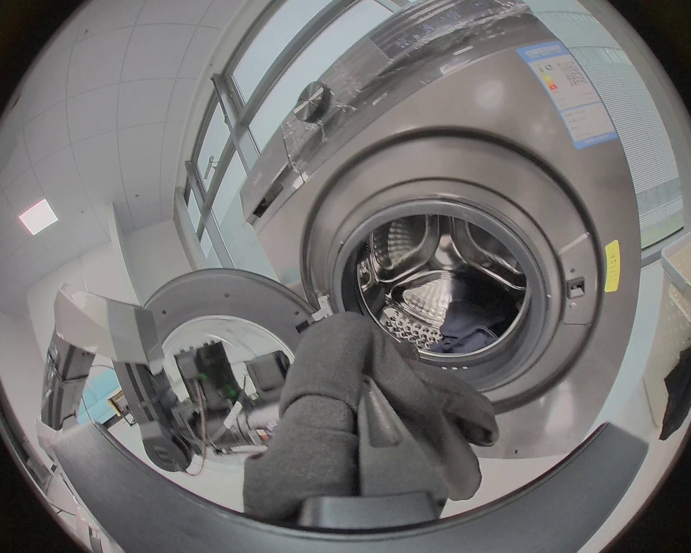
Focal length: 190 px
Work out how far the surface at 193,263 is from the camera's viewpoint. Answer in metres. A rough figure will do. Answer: 2.82 m.
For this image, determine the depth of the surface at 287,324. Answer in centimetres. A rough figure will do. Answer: 32 cm.
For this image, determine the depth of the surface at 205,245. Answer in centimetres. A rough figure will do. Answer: 276 cm.
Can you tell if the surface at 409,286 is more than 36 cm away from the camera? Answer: Yes.
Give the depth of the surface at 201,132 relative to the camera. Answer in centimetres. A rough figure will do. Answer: 171 cm.
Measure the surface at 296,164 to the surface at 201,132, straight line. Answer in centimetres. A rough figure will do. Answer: 295 cm.
